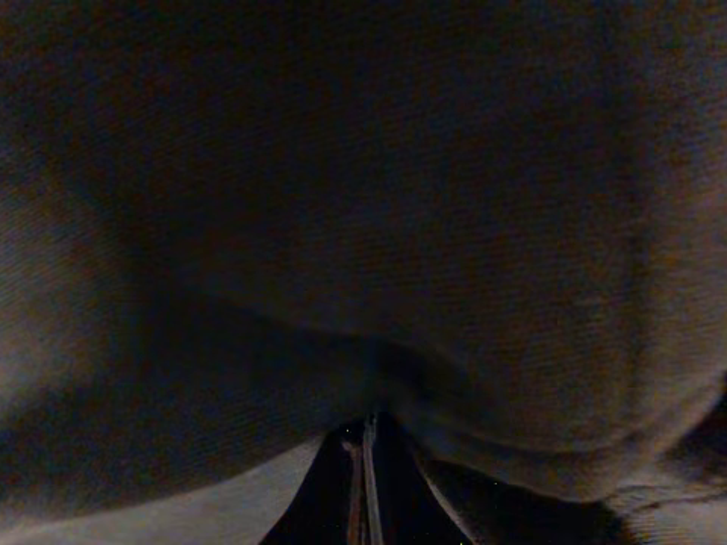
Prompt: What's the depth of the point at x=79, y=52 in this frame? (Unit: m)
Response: About 0.074 metres.

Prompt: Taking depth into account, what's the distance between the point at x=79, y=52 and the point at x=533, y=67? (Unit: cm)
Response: Just about 6.8 centimetres.

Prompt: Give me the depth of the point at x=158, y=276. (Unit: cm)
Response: Somewhere near 8.9 centimetres.

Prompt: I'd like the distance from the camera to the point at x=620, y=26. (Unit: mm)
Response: Around 67 millimetres.

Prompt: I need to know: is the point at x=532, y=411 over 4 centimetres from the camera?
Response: Yes

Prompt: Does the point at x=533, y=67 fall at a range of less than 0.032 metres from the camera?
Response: No

